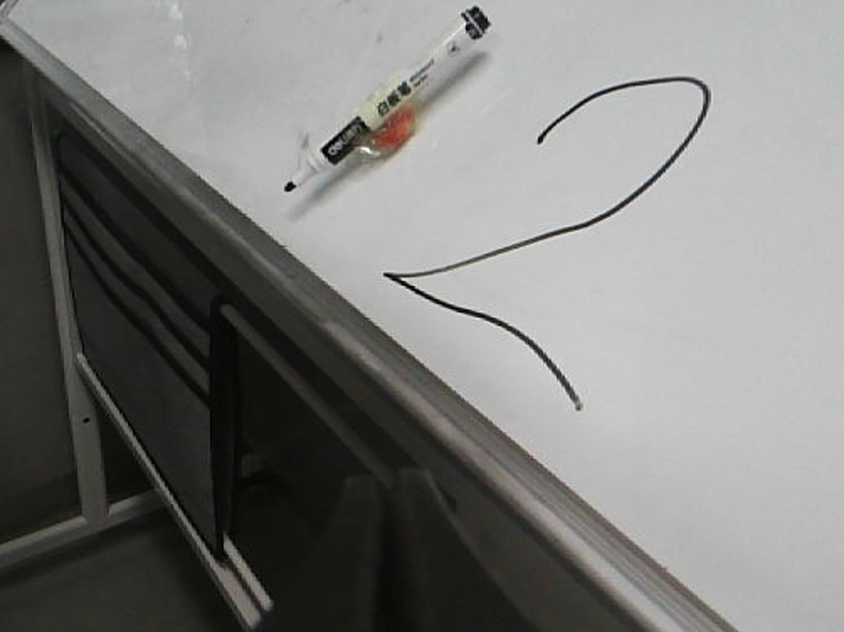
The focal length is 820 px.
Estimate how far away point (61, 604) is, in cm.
128.2
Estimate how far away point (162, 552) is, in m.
1.378
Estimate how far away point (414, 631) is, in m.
0.077
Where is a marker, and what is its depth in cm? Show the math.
Position in the image: (446, 52)
Endpoints: (292, 191), (486, 17)
Size in pixels = √((486 - 292)² + (191 - 17)²) = 261 px
Physical size ≈ 14.3 cm
Depth = focal length · physical size / size in pixels = 820 · 14.3 / 261 = 44.9 cm
